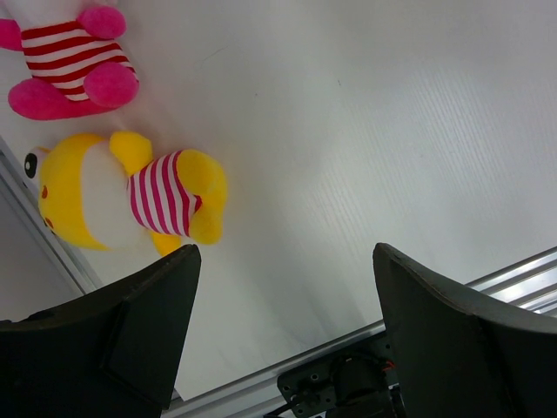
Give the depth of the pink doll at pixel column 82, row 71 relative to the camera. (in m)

0.292 m.

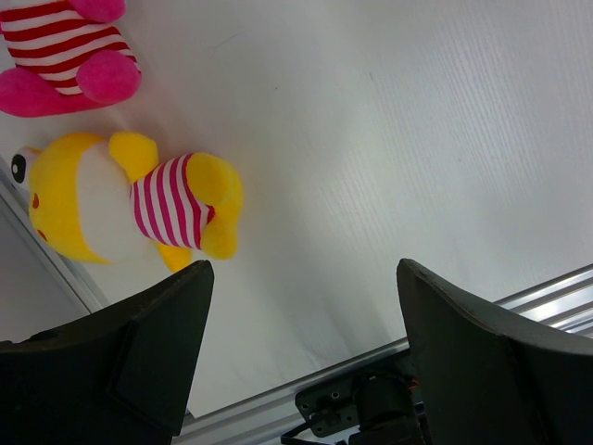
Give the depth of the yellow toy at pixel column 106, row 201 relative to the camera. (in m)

0.287 m.

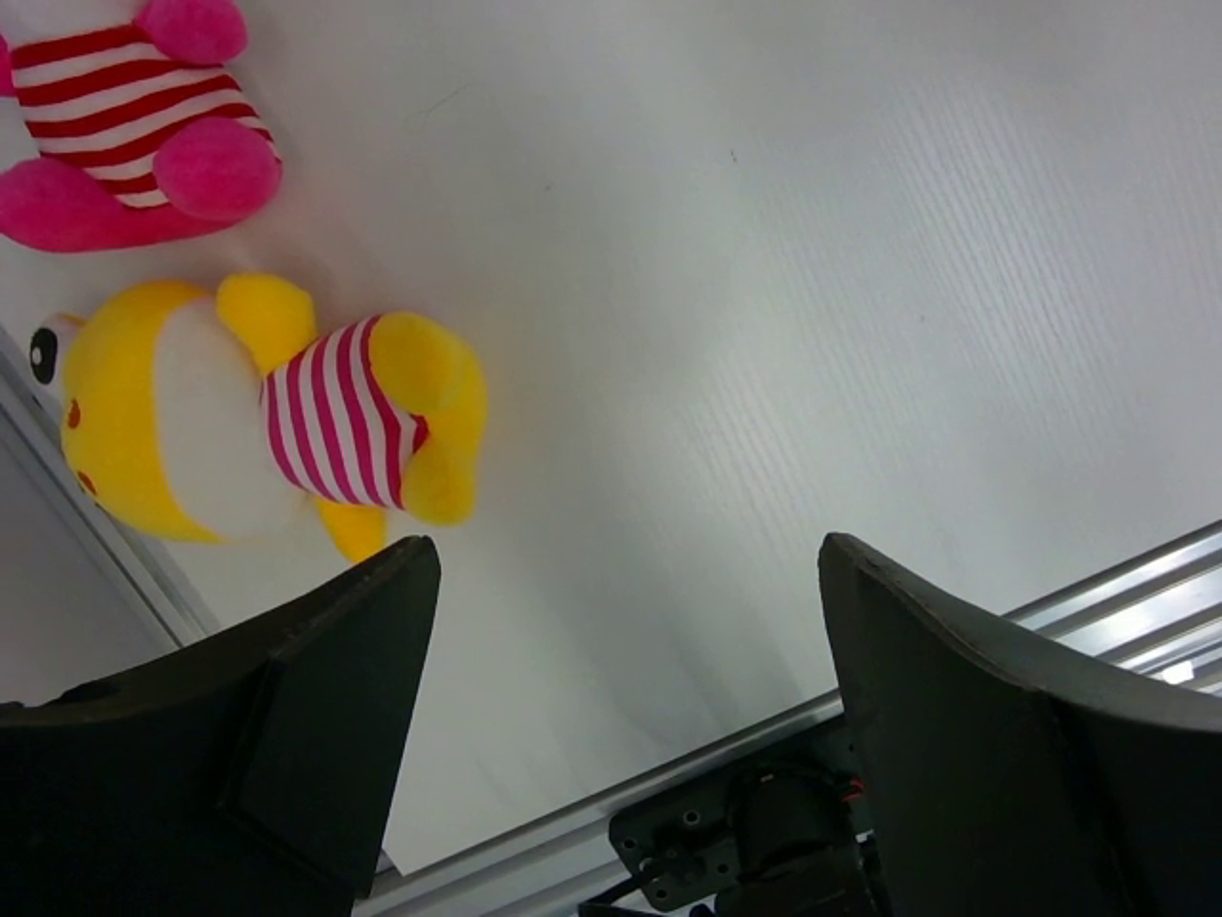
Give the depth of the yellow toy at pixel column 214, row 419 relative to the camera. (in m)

0.298 m.

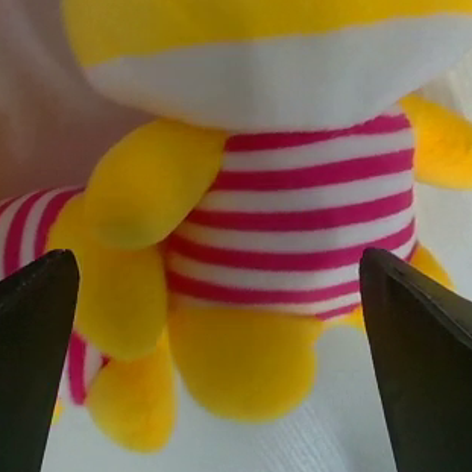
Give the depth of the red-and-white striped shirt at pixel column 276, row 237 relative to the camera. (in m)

0.163 m.

